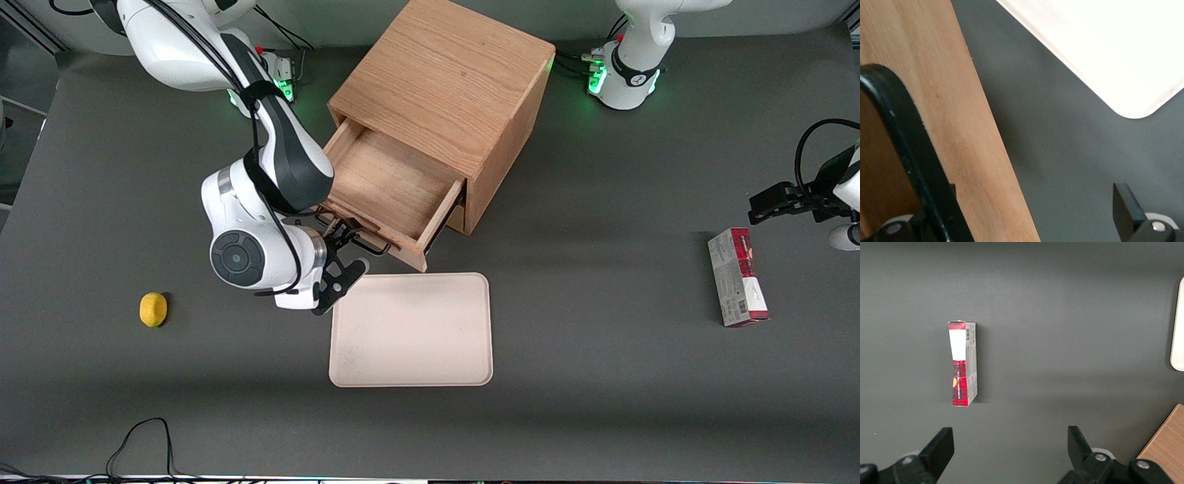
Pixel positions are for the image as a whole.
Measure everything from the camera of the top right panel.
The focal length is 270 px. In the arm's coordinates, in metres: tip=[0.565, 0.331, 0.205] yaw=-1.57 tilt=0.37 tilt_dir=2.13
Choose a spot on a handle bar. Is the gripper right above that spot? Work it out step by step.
Handle bar: pixel (908, 145)
Where the gripper would land: (1093, 86)
Error right in the image ≈ -0.026 m
Error up in the image ≈ 0.052 m (as if seen from straight overhead; perspective puts the point's pixel below the landing spot)
Image right, in the arm's axes = (cos(yaw), sin(yaw)) = (cos(-1.57), sin(-1.57)) = (0.001, -1.000)
Image up, in the arm's axes = (-sin(yaw), cos(yaw)) = (1.000, 0.001)
Move = error right * image right + error up * image up = -0.026 * (0.001, -1.000) + 0.052 * (1.000, 0.001) = (0.052, 0.026) m
Goal = tip + move = (0.565, 0.331) + (0.052, 0.026) = (0.617, 0.357) m
Length of the move = sqrt(0.052^2 + 0.026^2) = 0.058 m
Lined up (within 0.02 m)? 0.058 >= 0.02, so no
